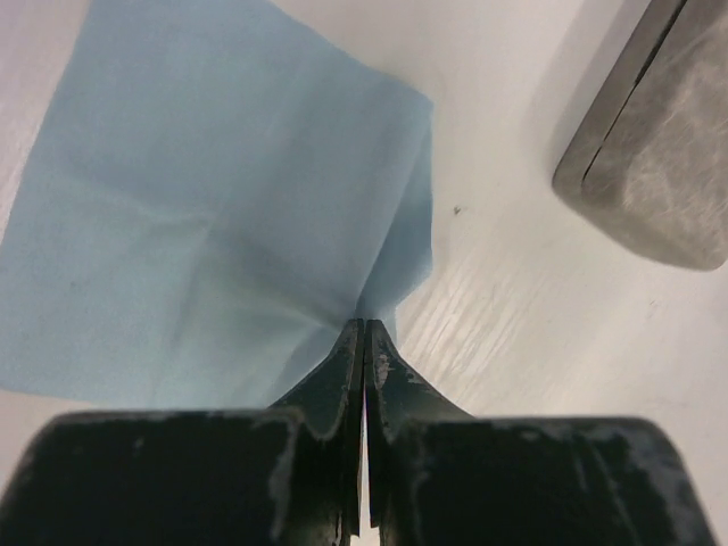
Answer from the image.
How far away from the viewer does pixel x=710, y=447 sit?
254 mm.

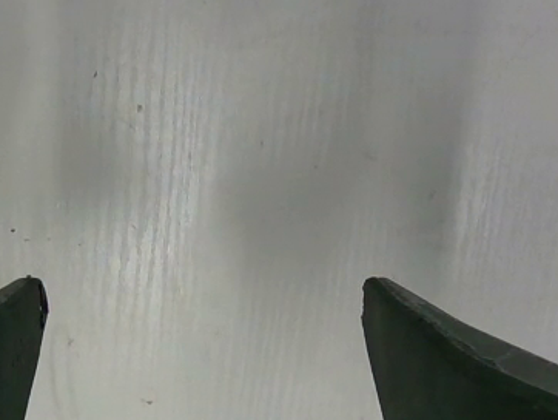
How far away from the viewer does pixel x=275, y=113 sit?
209 mm.

